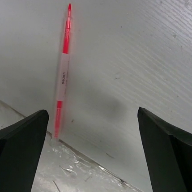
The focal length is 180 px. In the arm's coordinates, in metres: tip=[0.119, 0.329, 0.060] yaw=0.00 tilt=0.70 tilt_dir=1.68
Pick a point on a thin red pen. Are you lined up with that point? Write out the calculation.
Thin red pen: at (63, 70)
Going straight down, the gripper lands at: (97, 101)
Offset right in the image ≈ -0.034 m
Offset up in the image ≈ 0.033 m
Image right, in the arm's axes = (cos(yaw), sin(yaw)) = (cos(0.00), sin(0.00)) = (1.000, 0.000)
Image up, in the arm's axes = (-sin(yaw), cos(yaw)) = (0.000, 1.000)
Move = offset right · image right + offset up · image up = -0.034 · (1.000, 0.000) + 0.033 · (0.000, 1.000) = (-0.034, 0.033) m
Target = tip + move = (0.119, 0.329) + (-0.034, 0.033) = (0.085, 0.362) m
Length of the move = √((-0.034)² + 0.033²) = 0.047 m
Lined up (within 0.02 m)? 0.047 ≥ 0.02, so no
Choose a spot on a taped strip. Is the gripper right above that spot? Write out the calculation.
Taped strip: at (67, 173)
Going straight down, the gripper lands at: (97, 101)
Offset right in the image ≈ -0.039 m
Offset up in the image ≈ -0.089 m
Image right, in the arm's axes = (cos(yaw), sin(yaw)) = (cos(0.00), sin(0.00)) = (1.000, 0.000)
Image up, in the arm's axes = (-sin(yaw), cos(yaw)) = (0.000, 1.000)
Move = offset right · image right + offset up · image up = -0.039 · (1.000, 0.000) + (-0.089) · (0.000, 1.000) = (-0.039, -0.089) m
Target = tip + move = (0.119, 0.329) + (-0.039, -0.089) = (0.080, 0.240) m
Length of the move = √((-0.039)² + (-0.089)²) = 0.097 m
Lined up (within 0.02 m)? 0.097 ≥ 0.02, so no
